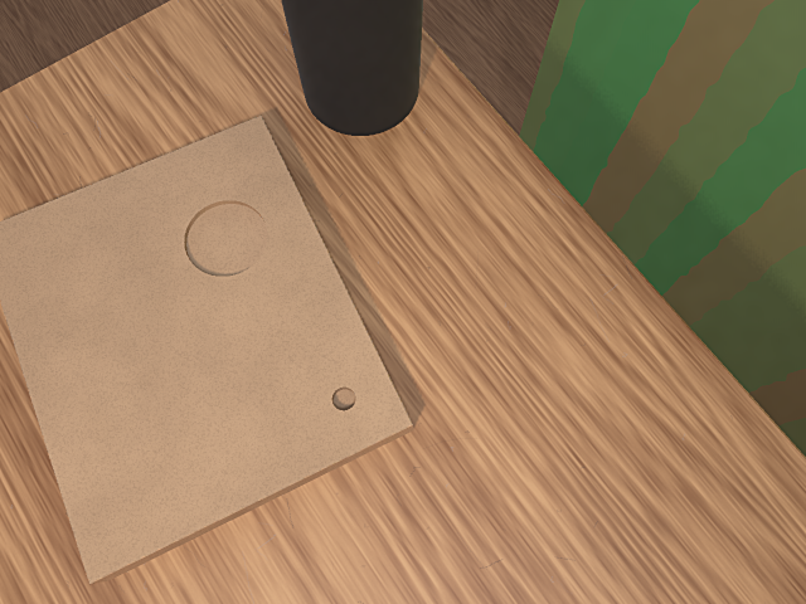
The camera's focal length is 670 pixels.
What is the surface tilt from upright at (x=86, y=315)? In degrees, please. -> 90
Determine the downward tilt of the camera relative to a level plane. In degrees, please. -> 72
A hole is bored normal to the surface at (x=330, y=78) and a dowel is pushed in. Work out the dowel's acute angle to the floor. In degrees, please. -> 0
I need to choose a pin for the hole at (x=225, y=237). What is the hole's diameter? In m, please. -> 0.04
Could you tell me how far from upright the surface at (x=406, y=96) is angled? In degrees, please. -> 1
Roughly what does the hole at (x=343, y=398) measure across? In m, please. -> 0.01
